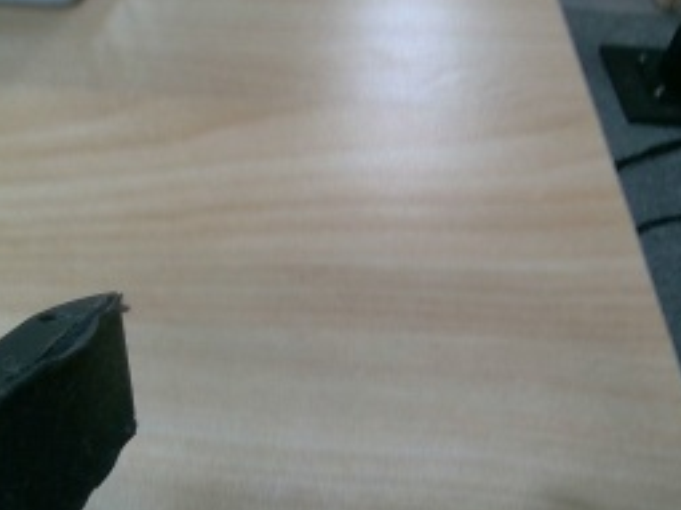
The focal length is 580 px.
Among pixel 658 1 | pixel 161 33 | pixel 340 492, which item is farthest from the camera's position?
pixel 658 1

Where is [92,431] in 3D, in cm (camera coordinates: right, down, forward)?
(-3.3, 2.3, 7.7)

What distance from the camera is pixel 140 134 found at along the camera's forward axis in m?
0.177

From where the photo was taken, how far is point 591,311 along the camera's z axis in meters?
0.136

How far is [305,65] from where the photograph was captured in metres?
0.201

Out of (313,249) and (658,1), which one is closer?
(313,249)

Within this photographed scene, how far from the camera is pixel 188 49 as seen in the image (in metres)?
0.207

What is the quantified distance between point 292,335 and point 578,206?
0.087m

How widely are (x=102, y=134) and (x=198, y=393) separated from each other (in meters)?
0.093

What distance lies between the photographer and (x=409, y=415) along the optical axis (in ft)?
0.393

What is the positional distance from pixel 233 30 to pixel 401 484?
0.171m

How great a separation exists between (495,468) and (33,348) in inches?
3.36

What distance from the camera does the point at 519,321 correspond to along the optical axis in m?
0.134

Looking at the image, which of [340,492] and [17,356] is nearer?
[17,356]

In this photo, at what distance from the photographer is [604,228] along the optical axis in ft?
0.502

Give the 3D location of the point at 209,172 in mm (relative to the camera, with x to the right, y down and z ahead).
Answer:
(-37, -23, 167)

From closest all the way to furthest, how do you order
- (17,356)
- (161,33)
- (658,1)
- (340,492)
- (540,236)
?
(17,356), (340,492), (540,236), (161,33), (658,1)

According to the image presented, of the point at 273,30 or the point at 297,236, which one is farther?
the point at 273,30

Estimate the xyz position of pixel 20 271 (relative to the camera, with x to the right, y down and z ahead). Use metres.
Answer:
(-0.078, 0.004, 0.144)

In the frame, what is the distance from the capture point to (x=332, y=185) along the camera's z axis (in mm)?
163

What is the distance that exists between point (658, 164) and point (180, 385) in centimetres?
125.4

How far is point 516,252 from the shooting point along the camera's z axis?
0.148 m

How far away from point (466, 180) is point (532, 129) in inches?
1.31
